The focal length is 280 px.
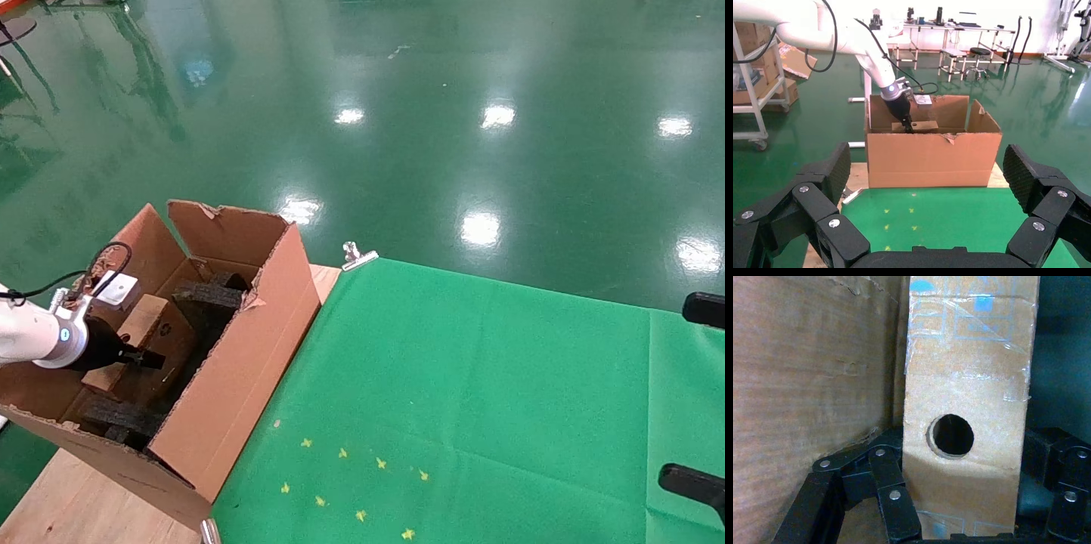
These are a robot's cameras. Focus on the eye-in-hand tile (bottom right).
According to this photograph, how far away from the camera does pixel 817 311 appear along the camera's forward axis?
0.367ft

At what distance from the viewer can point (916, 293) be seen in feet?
0.39

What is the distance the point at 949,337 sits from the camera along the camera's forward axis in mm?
115

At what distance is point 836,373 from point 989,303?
2.77 inches

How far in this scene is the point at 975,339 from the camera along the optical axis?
0.11m

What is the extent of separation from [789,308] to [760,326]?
1.2 centimetres

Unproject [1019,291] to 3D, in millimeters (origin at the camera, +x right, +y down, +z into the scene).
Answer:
(42, -46, 104)

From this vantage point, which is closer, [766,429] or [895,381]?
[766,429]

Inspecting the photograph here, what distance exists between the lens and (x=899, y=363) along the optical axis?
157mm

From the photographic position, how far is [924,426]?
0.401ft

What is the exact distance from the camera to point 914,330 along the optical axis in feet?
0.39

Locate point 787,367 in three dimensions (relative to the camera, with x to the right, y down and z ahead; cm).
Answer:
(-4.4, -1.5, 10.6)

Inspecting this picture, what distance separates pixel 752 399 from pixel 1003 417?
9.0 cm

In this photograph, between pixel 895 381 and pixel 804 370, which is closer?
pixel 804 370

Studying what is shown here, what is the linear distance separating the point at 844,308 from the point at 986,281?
0.06 metres

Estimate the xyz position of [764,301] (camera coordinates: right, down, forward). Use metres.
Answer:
(-0.047, -0.035, 0.096)

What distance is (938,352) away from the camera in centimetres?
11.7

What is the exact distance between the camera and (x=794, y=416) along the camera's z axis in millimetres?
111

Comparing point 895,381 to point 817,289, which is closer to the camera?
point 817,289

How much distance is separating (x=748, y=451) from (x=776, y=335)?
0.130 ft
